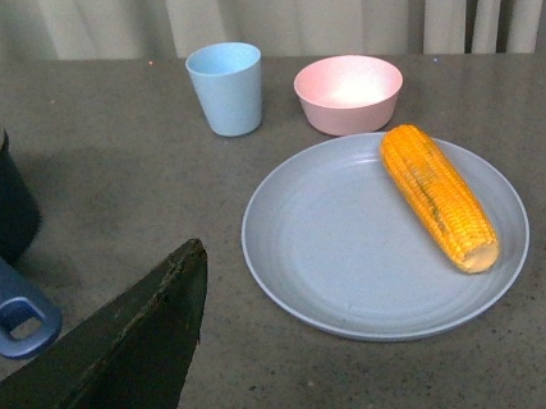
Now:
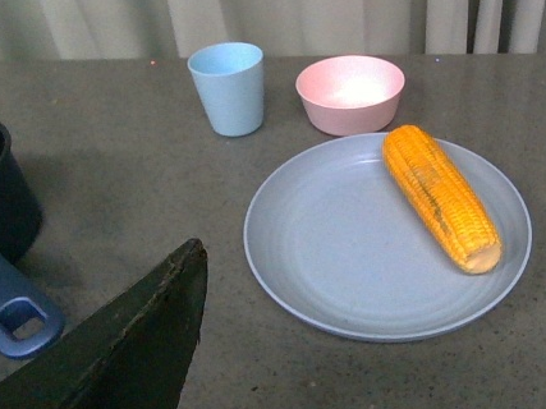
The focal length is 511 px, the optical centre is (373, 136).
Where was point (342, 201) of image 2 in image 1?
[340, 200]
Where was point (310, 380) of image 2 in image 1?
[307, 379]
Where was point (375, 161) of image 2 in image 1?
[372, 161]
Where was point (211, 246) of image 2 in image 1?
[209, 245]
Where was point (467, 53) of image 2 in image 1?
[465, 52]
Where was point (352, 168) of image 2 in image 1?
[350, 167]
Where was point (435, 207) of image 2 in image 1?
[433, 207]
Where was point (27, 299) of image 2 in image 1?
[25, 299]
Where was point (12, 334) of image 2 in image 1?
[9, 334]
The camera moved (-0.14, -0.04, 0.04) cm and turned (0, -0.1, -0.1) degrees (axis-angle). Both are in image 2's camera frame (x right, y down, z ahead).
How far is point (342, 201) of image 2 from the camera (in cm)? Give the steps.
Match in image 1: (340, 200)
Lens distortion: small
Corrected for the turn = (340, 200) rotated by (0, 0.1, 0.1) degrees = (341, 200)
Shift in x = 341 - 342 = -1 px, too small to triangulate
Estimated depth ≈ 45.8 cm
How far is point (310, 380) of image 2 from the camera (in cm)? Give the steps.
Match in image 1: (307, 379)
Lens distortion: small
Corrected for the turn = (307, 379) rotated by (0, 0.1, 0.1) degrees = (307, 379)
Shift in x = 307 - 310 = -3 px, too small to triangulate
Estimated depth ≈ 32.4 cm
